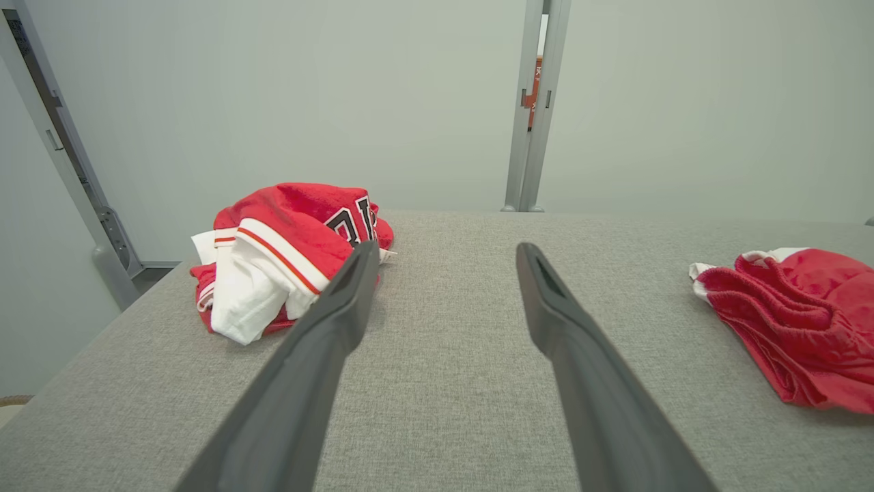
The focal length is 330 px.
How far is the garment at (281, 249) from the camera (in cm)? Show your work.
Real size ≈ 16.5 cm
Endpoints: (198, 308), (366, 191)
Size in pixels = √((366 − 198)² + (308 − 191)²) = 205 px
Distance = focal length × real size ÷ size in pixels = 330 × 16.5 ÷ 205 = 26.6 cm
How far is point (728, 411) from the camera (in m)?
0.21
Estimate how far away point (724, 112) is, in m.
0.69
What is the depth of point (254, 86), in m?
0.67
